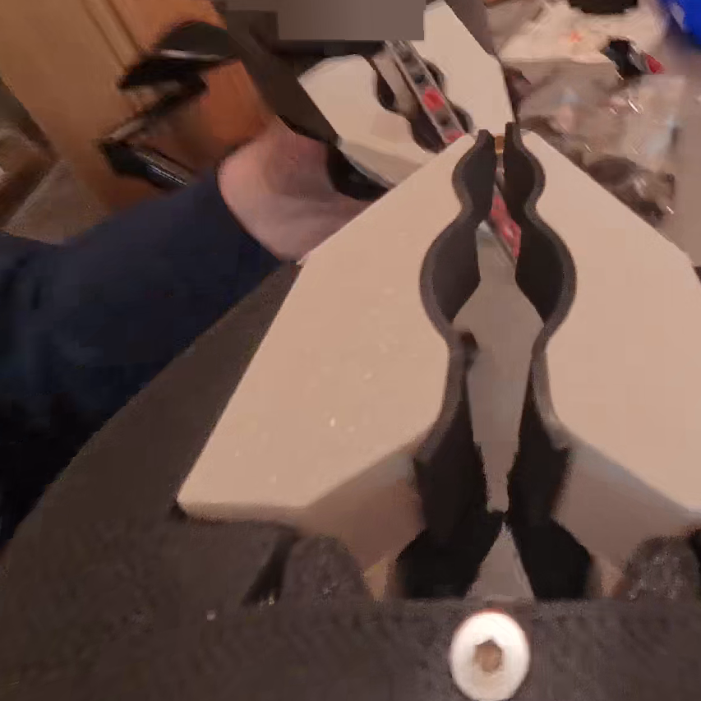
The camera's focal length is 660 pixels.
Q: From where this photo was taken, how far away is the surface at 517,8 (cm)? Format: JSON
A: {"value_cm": 66.2}
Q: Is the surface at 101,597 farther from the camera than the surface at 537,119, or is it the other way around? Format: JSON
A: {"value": "surface at 537,119"}
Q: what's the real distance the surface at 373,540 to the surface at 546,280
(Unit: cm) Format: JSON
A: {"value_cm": 4.5}
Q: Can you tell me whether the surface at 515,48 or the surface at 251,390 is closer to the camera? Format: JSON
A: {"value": "surface at 251,390"}
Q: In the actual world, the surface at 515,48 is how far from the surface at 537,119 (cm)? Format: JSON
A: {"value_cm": 19.6}
